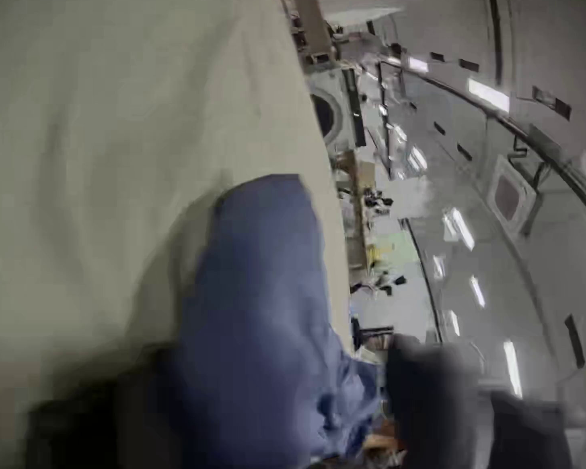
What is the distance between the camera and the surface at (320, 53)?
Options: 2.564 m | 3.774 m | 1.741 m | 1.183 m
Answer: 1.183 m
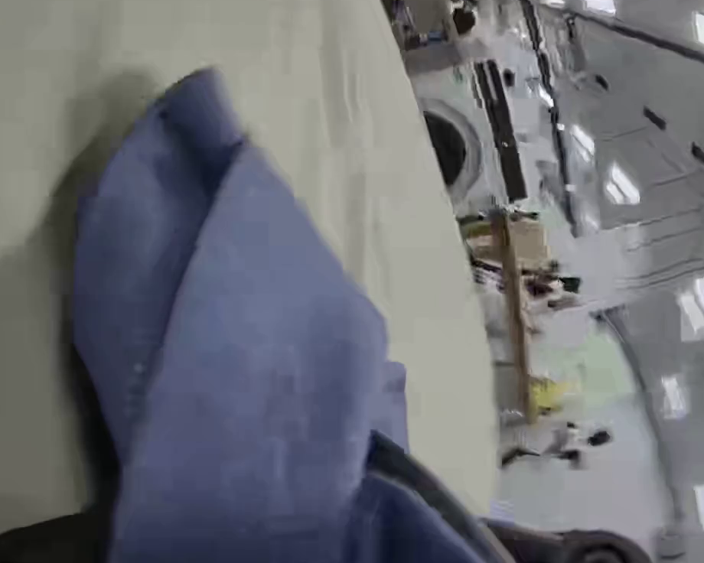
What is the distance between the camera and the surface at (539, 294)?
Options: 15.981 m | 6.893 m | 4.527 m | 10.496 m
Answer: 4.527 m
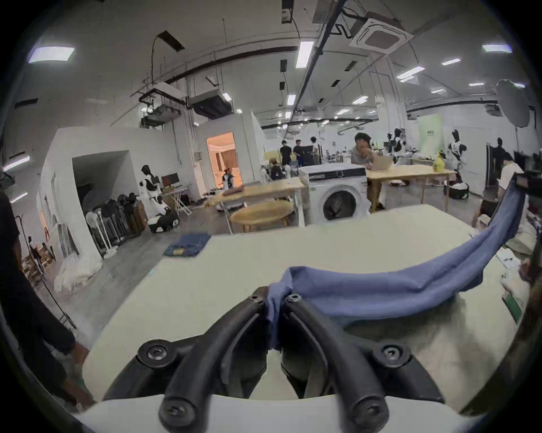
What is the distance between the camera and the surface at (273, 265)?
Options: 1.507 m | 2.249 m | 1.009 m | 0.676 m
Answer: 0.676 m
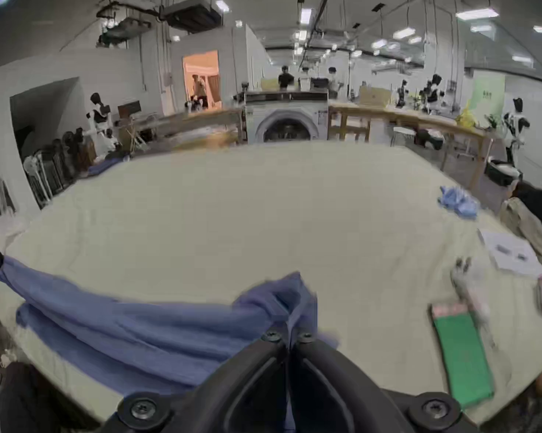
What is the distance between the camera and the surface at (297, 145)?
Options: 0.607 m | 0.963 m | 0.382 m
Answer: 0.963 m
